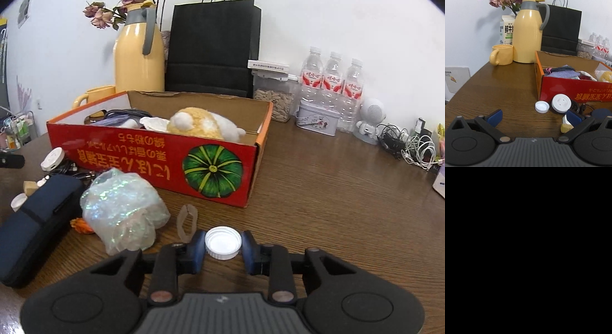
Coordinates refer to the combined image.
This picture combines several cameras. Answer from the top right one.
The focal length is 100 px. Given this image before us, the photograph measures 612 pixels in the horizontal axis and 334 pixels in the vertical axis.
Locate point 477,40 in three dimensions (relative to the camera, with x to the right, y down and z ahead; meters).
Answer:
(-0.397, -0.334, 0.658)

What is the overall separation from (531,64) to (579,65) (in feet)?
0.717

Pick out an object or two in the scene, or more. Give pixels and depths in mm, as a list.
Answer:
- yellow thermos (528, 34): 390 mm
- small white cap (542, 106): 207 mm
- larger white lid (561, 104): 193 mm
- box (575, 89): 207 mm

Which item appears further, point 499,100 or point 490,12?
point 490,12

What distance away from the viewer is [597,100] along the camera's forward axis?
22.9 centimetres

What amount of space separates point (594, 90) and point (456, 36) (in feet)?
3.273

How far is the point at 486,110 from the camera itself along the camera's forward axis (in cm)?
20.3

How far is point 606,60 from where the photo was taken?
1.999 feet

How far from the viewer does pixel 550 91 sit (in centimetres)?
20.9

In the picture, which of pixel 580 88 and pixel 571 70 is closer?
pixel 580 88

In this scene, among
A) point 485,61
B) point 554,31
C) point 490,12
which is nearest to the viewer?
point 554,31

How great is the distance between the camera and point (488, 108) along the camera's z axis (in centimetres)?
20.8

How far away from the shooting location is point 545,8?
1.461ft

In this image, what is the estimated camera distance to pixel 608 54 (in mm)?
565

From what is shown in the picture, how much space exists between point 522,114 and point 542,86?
0.072 metres

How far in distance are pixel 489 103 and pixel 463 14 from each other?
82.0 centimetres

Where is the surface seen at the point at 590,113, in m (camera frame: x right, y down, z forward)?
(0.127, 0.061, 0.169)

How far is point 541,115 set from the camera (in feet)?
0.654
